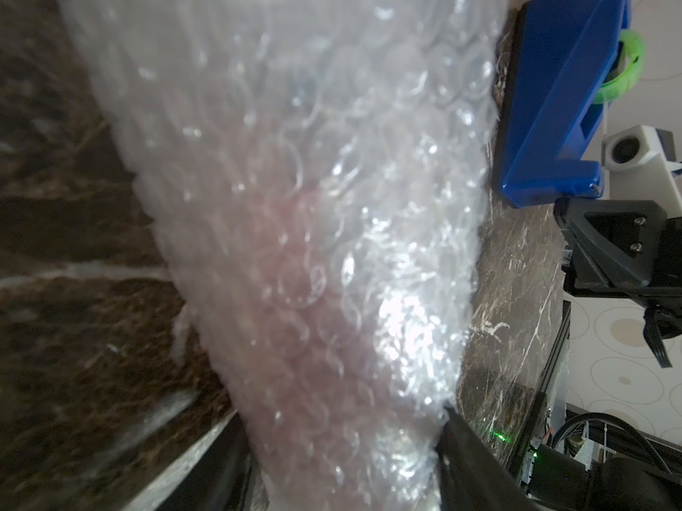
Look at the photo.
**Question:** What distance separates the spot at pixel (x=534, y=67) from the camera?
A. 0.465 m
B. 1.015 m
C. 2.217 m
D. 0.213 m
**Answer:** D.

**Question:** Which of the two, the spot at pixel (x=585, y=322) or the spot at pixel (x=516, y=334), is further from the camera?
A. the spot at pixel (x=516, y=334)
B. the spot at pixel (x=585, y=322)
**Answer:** B.

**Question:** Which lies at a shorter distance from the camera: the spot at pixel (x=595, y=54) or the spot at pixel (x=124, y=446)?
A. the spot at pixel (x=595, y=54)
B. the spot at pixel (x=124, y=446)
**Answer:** B.

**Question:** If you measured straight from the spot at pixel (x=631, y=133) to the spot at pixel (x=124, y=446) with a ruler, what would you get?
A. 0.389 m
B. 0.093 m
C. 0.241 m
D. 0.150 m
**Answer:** A.

